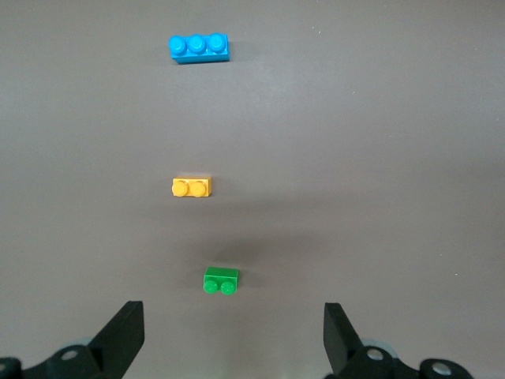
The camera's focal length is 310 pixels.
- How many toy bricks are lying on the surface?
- There are three toy bricks.
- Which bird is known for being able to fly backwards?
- The hummingbird is known for being able to fly backwards.
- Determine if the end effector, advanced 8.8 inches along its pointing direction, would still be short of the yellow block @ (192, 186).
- Yes.
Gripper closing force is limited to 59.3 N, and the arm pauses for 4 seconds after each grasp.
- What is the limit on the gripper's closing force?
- The closing force is limited to 59.3 N.
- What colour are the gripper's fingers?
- Black
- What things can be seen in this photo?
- Toy bricks, gripper fingers, a grey surface
